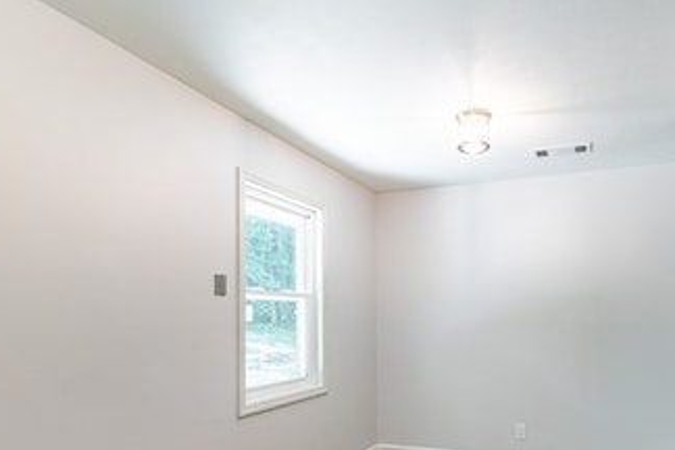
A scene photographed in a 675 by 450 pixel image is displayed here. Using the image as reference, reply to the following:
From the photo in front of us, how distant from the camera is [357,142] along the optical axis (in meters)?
3.55

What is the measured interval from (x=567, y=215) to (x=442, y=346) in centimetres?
156

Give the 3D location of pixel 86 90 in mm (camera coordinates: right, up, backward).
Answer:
(-994, 518, -2479)

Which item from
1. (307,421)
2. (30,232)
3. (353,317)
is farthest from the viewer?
(353,317)

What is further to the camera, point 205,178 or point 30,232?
point 205,178

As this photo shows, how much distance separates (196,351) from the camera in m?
2.78

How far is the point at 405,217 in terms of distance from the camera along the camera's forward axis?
4.62m

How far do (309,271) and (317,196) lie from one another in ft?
1.89

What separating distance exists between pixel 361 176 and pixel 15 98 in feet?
8.25

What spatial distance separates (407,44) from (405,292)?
2629mm

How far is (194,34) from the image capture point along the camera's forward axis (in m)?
2.45

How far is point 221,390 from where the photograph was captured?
2888mm

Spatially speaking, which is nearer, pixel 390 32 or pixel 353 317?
pixel 390 32

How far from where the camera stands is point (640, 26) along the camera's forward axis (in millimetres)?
2002

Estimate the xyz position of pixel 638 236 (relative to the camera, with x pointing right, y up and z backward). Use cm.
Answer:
(233, -7, -350)

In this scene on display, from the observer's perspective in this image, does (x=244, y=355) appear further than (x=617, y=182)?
No

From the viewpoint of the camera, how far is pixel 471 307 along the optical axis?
13.6 feet

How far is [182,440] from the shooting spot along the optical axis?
8.57ft

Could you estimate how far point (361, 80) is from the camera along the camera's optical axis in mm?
2676

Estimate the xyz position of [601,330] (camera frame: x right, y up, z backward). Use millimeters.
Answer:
(2094, -822, -3539)

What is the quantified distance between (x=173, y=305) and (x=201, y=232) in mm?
431

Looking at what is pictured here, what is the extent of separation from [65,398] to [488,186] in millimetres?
3322

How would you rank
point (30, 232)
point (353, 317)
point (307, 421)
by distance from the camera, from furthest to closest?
point (353, 317) > point (307, 421) > point (30, 232)
